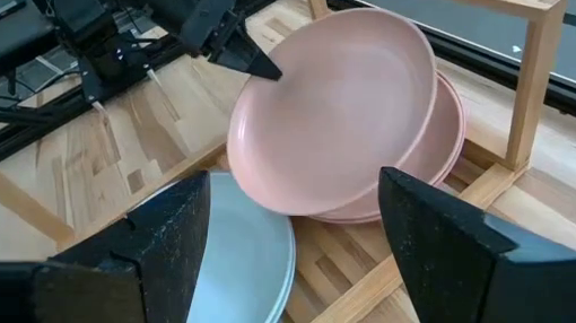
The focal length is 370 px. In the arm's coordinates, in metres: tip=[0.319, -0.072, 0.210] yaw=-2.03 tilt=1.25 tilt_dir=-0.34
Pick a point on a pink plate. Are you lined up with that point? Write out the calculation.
Pink plate: pixel (328, 124)
Where the gripper would land if lowered straight down: below the picture
Gap right in the picture ≈ 0.003 m
Gap up in the picture ≈ 0.186 m
Picture right, in the arm's axes = (cos(yaw), sin(yaw)) = (cos(-2.03), sin(-2.03)) = (-0.443, -0.896)
Picture up, in the arm's axes = (-sin(yaw), cos(yaw)) = (0.896, -0.443)
Move = gap right × picture right + gap up × picture up = 0.003 × (-0.443, -0.896) + 0.186 × (0.896, -0.443) = (0.165, -0.085) m
New position = tip + move = (0.319, -0.072) + (0.165, -0.085) = (0.484, -0.157) m
Length of the move = √(0.165² + (-0.085)²) = 0.186 m
Lined up (within 0.02 m)? 0.186 ≥ 0.02, so no
